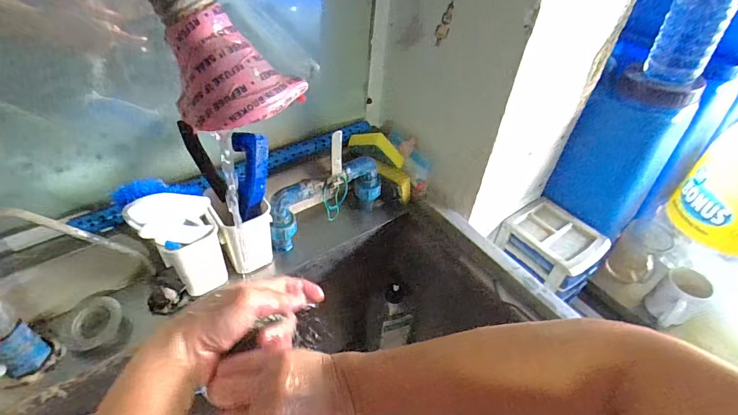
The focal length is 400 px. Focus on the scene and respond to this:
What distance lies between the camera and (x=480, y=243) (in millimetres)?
651

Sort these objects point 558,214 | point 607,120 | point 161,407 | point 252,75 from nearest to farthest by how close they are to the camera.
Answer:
point 252,75 < point 161,407 < point 607,120 < point 558,214

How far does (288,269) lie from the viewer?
26.43 inches

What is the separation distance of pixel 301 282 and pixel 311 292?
14 millimetres

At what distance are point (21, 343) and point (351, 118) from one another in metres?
0.559

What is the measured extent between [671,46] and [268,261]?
0.745 meters

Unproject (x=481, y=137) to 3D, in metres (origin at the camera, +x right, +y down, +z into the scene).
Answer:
(0.172, -0.106, 0.611)

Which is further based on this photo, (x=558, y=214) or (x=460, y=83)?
(x=558, y=214)

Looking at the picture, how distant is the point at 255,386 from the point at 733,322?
4.272 ft

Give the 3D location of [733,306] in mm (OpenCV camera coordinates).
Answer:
(927, 252, 1021)

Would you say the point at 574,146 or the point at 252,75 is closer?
the point at 252,75

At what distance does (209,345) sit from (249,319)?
3.4 centimetres

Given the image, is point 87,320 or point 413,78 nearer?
point 87,320

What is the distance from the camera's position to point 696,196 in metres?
0.867

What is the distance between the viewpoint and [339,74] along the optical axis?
65.6 cm

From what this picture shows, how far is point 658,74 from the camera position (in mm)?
689

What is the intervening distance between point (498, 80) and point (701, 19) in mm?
367

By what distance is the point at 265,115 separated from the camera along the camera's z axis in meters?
0.208

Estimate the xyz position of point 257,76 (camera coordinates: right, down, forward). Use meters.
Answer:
(-0.057, -0.067, 0.206)

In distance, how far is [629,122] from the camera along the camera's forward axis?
759mm

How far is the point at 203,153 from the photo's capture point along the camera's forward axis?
54.5 cm

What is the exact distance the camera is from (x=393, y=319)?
814 mm

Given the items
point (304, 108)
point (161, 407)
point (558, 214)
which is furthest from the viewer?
point (558, 214)
